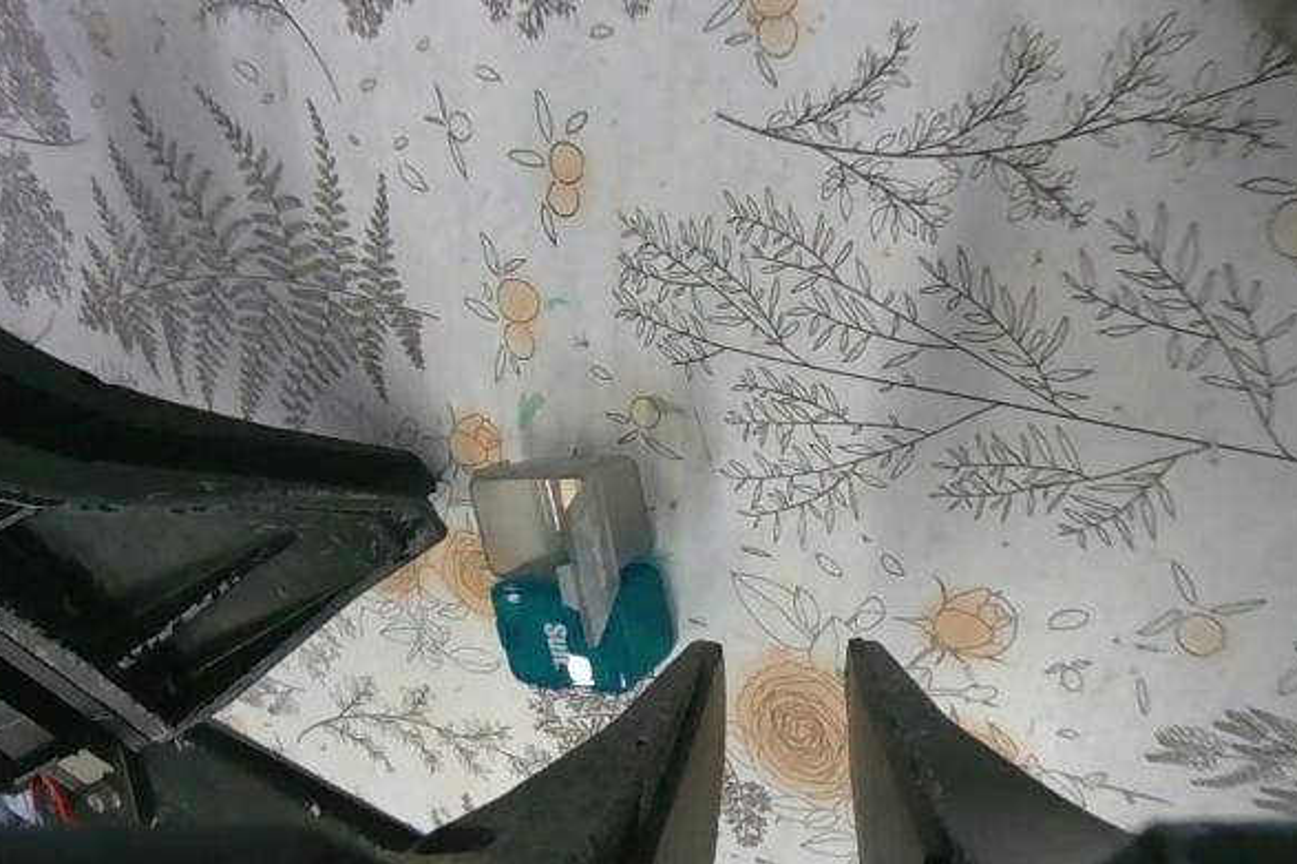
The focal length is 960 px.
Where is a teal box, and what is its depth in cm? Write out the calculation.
Position in the image: (555, 661)
Edge pixels: (503, 643), (672, 621)
Size in pixels = sqrt((672 - 503)**2 + (643 - 621)**2) = 170 px
True size ~ 4.4 cm
Depth = focal length * true size / size in pixels = 960 * 4.4 / 170 = 24.8 cm
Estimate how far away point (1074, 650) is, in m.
0.20
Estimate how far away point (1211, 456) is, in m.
0.18
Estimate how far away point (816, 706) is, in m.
0.24
